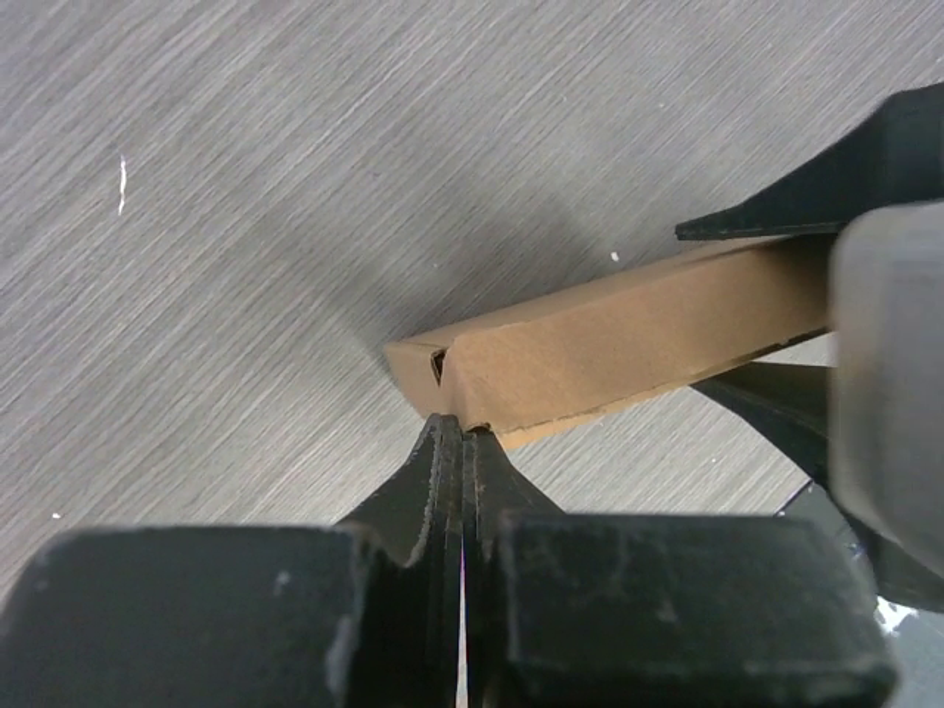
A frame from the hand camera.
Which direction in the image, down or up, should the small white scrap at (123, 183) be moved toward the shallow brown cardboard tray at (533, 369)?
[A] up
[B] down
B
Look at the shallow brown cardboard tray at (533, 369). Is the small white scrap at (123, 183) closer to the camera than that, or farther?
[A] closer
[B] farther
B
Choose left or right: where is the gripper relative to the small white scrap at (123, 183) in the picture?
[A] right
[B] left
A
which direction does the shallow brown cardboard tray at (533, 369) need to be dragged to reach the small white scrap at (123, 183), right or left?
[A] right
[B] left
B
